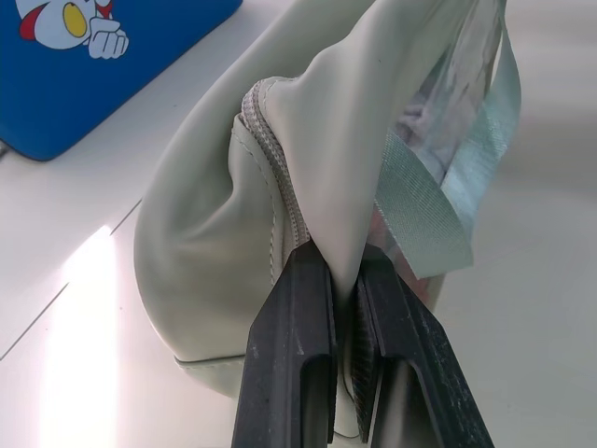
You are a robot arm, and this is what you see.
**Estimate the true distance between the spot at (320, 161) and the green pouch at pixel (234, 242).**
roughly 3.3 centimetres

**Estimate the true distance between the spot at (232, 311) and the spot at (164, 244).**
roughly 2.7 centimetres

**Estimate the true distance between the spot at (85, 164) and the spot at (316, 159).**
roughly 33.8 centimetres

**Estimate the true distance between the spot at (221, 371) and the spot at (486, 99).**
roughly 17.8 centimetres

